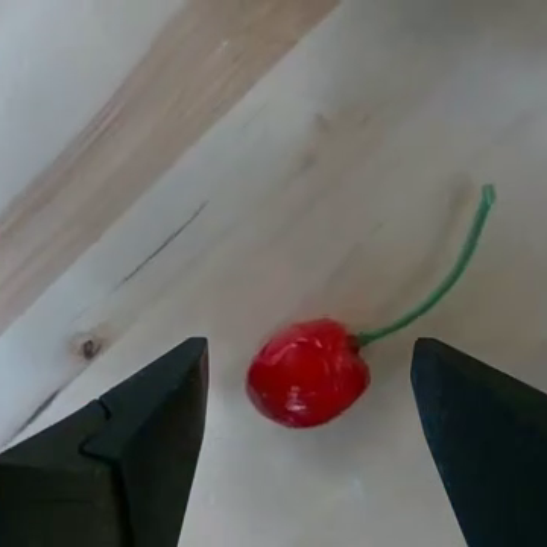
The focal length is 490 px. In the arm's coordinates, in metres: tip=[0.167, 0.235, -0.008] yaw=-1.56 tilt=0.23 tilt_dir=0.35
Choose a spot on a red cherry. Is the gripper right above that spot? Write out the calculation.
Red cherry: at (307, 373)
Where the gripper would land: (321, 364)
Offset right in the picture ≈ -0.003 m
Offset up in the picture ≈ 0.002 m
Picture right, in the arm's axes = (cos(yaw), sin(yaw)) = (cos(-1.56), sin(-1.56)) = (0.011, -1.000)
Picture up, in the arm's axes = (-sin(yaw), cos(yaw)) = (1.000, 0.011)
Move = offset right · picture right + offset up · picture up = -0.003 · (0.011, -1.000) + 0.002 · (1.000, 0.011) = (0.002, 0.003) m
New position = tip + move = (0.167, 0.235) + (0.002, 0.003) = (0.169, 0.238) m
Distance to move = √(0.002² + 0.003²) = 0.004 m
Lined up (within 0.02 m)? 0.004 < 0.02, so yes
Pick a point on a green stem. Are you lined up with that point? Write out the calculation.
Green stem: at (445, 286)
Where the gripper would land: (321, 364)
Offset right in the picture ≈ 0.028 m
Offset up in the picture ≈ 0.016 m
Picture right, in the arm's axes = (cos(yaw), sin(yaw)) = (cos(-1.56), sin(-1.56)) = (0.011, -1.000)
Picture up, in the arm's axes = (-sin(yaw), cos(yaw)) = (1.000, 0.011)
Move = offset right · picture right + offset up · picture up = 0.028 · (0.011, -1.000) + 0.016 · (1.000, 0.011) = (0.016, -0.028) m
New position = tip + move = (0.167, 0.235) + (0.016, -0.028) = (0.183, 0.207) m
Distance to move = √(0.016² + (-0.028)²) = 0.032 m
Lined up (within 0.02 m)? 0.032 ≥ 0.02, so no
